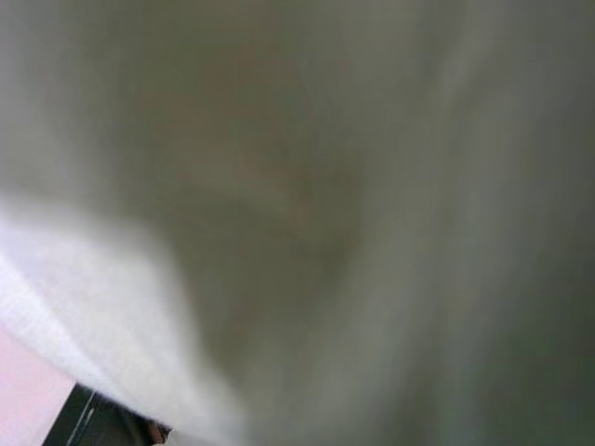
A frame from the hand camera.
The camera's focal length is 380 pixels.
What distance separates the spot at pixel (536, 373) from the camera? 8.9 cm
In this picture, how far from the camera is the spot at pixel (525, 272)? 9.3 cm
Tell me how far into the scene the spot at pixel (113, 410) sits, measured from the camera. 7.4 cm
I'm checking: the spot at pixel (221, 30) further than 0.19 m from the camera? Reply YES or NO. NO
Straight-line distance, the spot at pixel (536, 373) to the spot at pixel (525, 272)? 2.3 cm
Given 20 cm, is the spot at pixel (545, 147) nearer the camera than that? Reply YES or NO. YES
